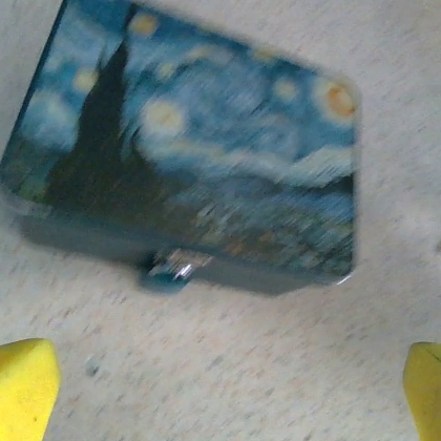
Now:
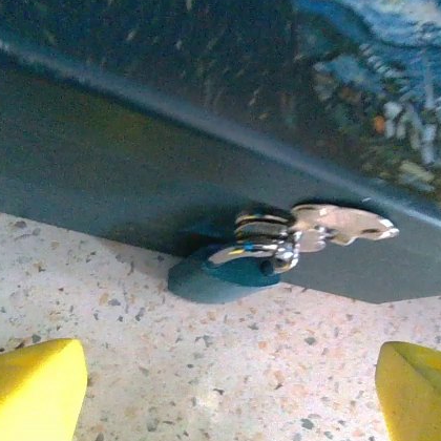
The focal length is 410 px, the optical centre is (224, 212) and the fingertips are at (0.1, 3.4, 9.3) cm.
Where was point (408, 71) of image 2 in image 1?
[217, 192]
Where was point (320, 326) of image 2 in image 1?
[229, 308]
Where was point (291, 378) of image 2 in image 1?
[208, 336]
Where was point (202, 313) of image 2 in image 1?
[156, 300]
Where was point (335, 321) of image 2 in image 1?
[240, 306]
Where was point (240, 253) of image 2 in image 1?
[158, 271]
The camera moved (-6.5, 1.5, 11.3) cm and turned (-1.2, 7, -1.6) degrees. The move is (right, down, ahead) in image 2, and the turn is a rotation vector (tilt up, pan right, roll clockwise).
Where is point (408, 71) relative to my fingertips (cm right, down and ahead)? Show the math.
Match in image 1: (217, 192)
Lens distortion: small
Without the rotation = (217, 192) rotated by (1.2, -7, 1.6) degrees = (167, 182)
Parallax in x = 167 − 408 = -241 px
Pixels from centre = 167 − 224 = -57 px
Depth = (focal length × move right − pixels from centre × move ahead) / parallax = (410 × (-6.5) − (-57) × 11.3) / (-241) = (-2665 − (-644.1)) / (-241) = -2020.9 / (-241) = 8.4 cm
Right of the camera = (x − centre x) × depth / focal length = (408 − 224) × 8.4 / 410 = 3.8 cm
Down from the camera = (y − centre y) × depth / focal length = (71 − 212) × 8.4 / 410 = -2.9 cm
From the fingertips = (right, down, depth) − fingertips = (3.8, -2.9, 8.4) − (0.1, 3.4, 9.3) = (3.7, -6.3, -0.9) cm
Between the fingers? no
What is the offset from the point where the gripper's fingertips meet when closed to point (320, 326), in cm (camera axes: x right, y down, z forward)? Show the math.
Match in image 1: (229, 308)
Lens distortion: small
Without the rotation = (229, 308) rotated by (1.2, -7, 1.6) degrees = (176, 299)
Parallax in x = 176 − 320 = -144 px
Pixels from centre = 176 − 224 = -48 px
Depth = (focal length × move right − pixels from centre × move ahead) / parallax = (410 × (-6.5) − (-48) × 11.3) / (-144) = (-2665 − (-542.4)) / (-144) = -2122.6 / (-144) = 14.7 cm
Right of the camera = (x − centre x) × depth / focal length = (320 − 224) × 14.7 / 410 = 3.4 cm
Down from the camera = (y − centre y) × depth / focal length = (326 − 212) × 14.7 / 410 = 4.1 cm
From the fingertips = (right, down, depth) − fingertips = (3.4, 4.1, 14.7) − (0.1, 3.4, 9.3) = (3.3, 0.7, 5.4) cm
Between the fingers? no
